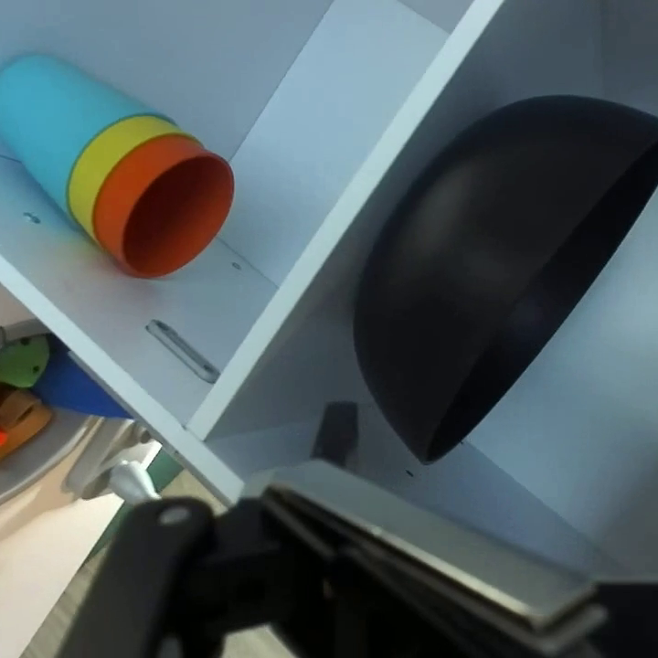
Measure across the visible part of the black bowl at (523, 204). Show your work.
Actual span ~ 13.8 cm
Edge pixels: (376, 399), (603, 101)
Span in pixels = sqrt((603 - 376)**2 + (399 - 101)**2) = 375 px
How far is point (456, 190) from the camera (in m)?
0.23
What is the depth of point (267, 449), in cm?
27.5
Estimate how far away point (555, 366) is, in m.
0.49
